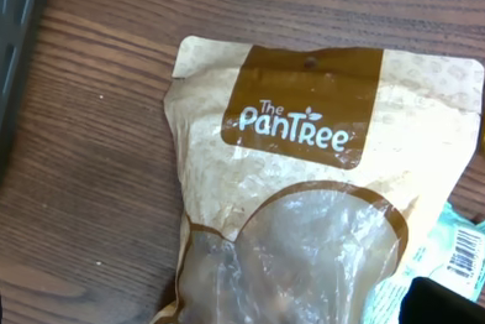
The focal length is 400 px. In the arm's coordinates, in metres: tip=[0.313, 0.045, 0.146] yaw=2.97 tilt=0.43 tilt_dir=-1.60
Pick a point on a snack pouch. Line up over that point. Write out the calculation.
Snack pouch: at (320, 182)
Spot straight below the gripper: (198, 218)
Offset right in the image ≈ 0.059 m
Offset up in the image ≈ 0.019 m
Image right, in the arm's axes = (cos(yaw), sin(yaw)) = (cos(2.97), sin(2.97)) = (-0.985, 0.171)
Image up, in the arm's axes = (-sin(yaw), cos(yaw)) = (-0.171, -0.985)
Move = offset right * image right + offset up * image up = 0.059 * (-0.985, 0.171) + 0.019 * (-0.171, -0.985) = (-0.061, -0.009) m
New position = tip + move = (0.313, 0.045) + (-0.061, -0.009) = (0.252, 0.036) m
Length of the move = sqrt((-0.061)^2 + (-0.009)^2) = 0.062 m
Lined up to begin with (within 0.02 m)? 0.062 >= 0.02, so no
